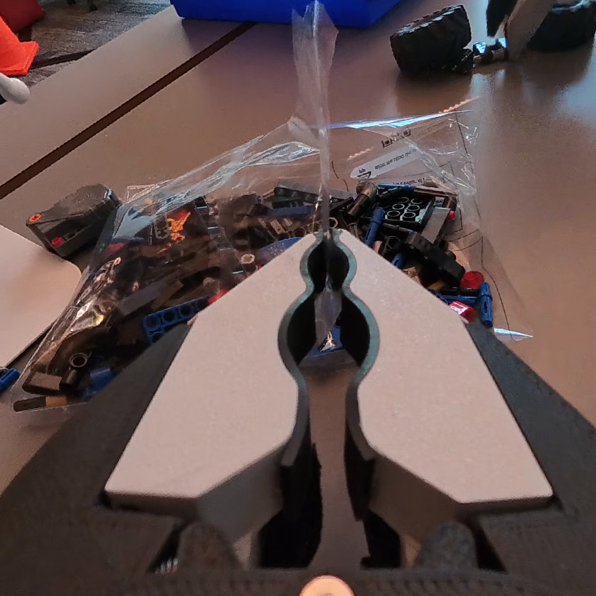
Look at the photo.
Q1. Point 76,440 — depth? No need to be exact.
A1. The depth is 8 cm.

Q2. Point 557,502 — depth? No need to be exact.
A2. The depth is 6 cm.

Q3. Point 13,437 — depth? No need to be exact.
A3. The depth is 22 cm.

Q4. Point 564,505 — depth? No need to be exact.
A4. The depth is 6 cm.

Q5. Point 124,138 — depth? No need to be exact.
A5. The depth is 39 cm.

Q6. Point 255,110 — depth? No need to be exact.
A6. The depth is 37 cm.

